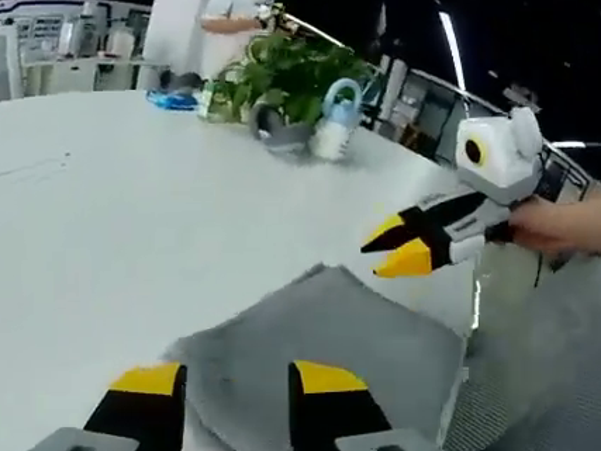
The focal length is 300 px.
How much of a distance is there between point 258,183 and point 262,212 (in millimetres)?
97

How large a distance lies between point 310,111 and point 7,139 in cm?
63.9

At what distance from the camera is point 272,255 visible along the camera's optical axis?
0.319 m

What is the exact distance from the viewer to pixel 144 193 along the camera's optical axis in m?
0.336

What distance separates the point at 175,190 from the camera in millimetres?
367

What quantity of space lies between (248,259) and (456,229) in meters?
0.202

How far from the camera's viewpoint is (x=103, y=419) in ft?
0.179

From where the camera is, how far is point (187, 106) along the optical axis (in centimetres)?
77.8

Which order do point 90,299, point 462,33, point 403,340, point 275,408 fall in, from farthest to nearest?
1. point 462,33
2. point 403,340
3. point 90,299
4. point 275,408

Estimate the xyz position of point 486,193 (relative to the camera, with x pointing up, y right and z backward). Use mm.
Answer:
(29, 173, -235)

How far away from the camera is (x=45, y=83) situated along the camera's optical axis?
158.5cm

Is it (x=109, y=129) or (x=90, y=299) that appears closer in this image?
(x=90, y=299)

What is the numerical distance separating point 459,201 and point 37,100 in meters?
1.030

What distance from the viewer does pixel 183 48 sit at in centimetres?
262.3

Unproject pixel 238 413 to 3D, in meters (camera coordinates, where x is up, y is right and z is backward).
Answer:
(-0.111, -0.032, -0.148)

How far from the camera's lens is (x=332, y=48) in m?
0.667

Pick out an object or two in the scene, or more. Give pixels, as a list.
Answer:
- grey towel (323,357)

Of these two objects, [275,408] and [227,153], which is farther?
[227,153]
